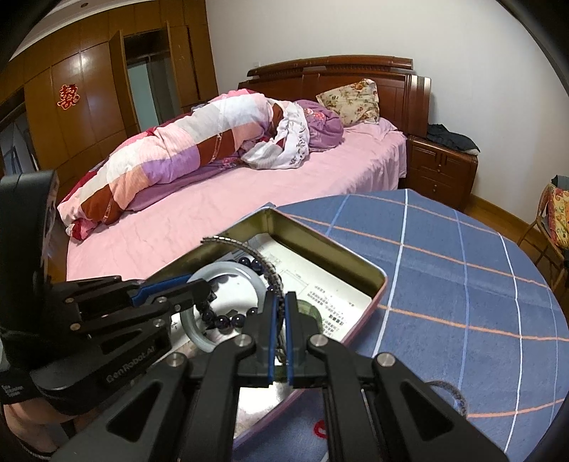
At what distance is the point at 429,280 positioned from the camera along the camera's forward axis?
7.51 inches

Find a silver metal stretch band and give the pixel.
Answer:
(249, 249)

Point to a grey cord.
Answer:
(453, 393)

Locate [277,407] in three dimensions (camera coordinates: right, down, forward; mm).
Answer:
(0, 91, 96)

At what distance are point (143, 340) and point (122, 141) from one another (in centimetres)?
283.3

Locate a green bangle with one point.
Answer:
[310,308]

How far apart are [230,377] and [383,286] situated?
0.129 meters

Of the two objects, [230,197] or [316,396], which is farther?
[230,197]

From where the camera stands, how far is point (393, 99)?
1.158 m

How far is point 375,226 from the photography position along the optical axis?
26.1 centimetres

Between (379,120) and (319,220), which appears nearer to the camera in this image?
(319,220)

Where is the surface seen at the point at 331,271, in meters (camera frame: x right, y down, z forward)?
(0.053, 0.028, 0.210)

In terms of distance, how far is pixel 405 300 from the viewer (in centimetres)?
18.3

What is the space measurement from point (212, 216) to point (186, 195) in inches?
8.82

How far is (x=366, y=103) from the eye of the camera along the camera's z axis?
3.931ft

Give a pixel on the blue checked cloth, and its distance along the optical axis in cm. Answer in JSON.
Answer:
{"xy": [445, 284], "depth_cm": 18.2}

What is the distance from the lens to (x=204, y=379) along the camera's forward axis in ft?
0.190

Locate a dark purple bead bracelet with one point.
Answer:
[231, 322]

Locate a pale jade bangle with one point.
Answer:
[228, 267]

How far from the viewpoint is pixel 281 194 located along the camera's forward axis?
0.669 m

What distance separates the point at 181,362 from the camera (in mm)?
65

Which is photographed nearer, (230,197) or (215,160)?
(230,197)

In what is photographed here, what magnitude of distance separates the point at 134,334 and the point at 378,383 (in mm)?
113
